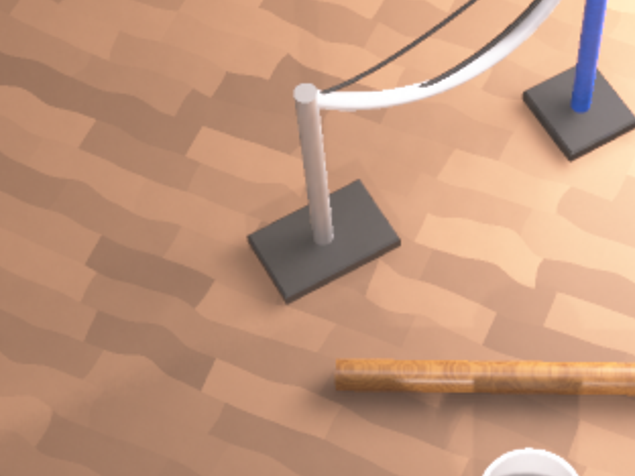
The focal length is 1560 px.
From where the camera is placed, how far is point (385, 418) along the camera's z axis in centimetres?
120.8

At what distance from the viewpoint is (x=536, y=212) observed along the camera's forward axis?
1.29m

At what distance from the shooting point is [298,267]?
4.139ft

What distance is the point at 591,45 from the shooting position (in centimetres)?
123.7

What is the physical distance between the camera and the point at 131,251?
1296 mm

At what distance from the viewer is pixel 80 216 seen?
1.32 meters

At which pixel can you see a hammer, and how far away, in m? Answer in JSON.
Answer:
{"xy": [585, 379], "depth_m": 1.187}

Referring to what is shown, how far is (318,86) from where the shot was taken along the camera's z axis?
136.6 centimetres
